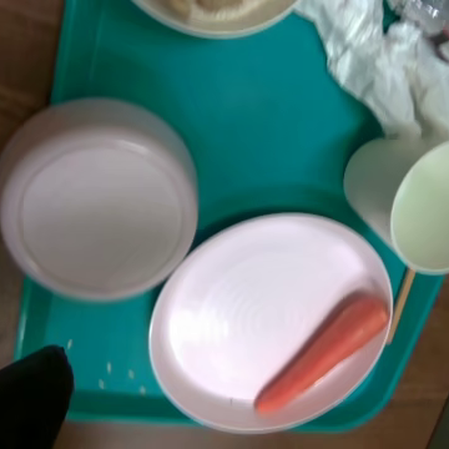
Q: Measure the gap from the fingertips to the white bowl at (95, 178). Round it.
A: About 14 centimetres from the white bowl at (95, 178).
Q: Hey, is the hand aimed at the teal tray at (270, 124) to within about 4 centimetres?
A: Yes
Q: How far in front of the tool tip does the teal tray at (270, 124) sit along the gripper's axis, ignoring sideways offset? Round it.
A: 20 centimetres ahead.
